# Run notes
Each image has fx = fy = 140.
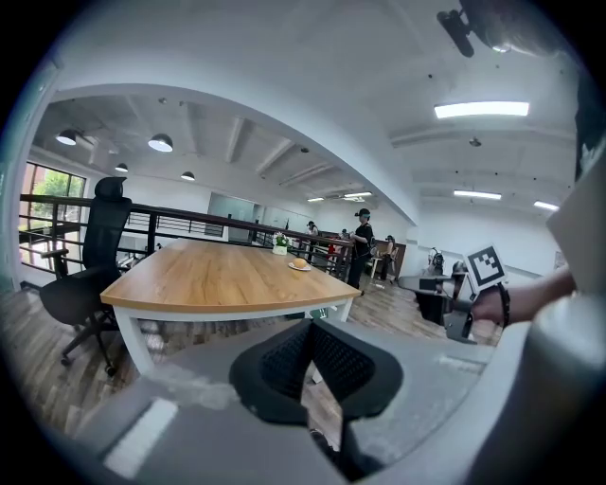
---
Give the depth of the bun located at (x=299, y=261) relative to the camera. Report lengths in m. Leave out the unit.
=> 0.90
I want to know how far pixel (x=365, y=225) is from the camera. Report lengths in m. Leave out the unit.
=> 2.43
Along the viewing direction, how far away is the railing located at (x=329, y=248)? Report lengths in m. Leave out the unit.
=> 2.74
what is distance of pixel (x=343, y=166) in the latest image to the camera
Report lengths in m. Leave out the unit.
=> 2.00
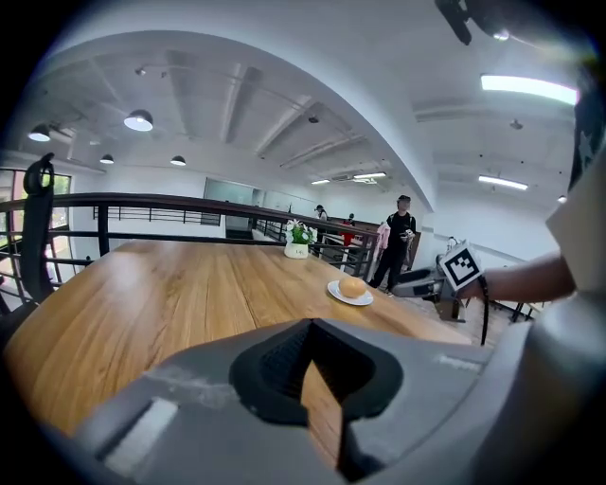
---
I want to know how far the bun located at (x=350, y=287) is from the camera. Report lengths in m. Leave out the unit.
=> 0.40
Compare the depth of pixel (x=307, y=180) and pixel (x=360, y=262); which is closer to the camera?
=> pixel (x=360, y=262)
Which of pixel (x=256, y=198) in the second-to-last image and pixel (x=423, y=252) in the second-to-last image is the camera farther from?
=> pixel (x=256, y=198) in the second-to-last image
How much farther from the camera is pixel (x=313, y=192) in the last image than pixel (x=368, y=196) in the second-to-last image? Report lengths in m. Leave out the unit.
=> 0.80
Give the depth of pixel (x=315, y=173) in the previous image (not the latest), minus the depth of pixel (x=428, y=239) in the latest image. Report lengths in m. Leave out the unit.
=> 1.17
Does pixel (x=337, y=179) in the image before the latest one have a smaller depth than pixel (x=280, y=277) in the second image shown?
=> no
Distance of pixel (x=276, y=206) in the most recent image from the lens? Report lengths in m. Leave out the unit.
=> 6.08
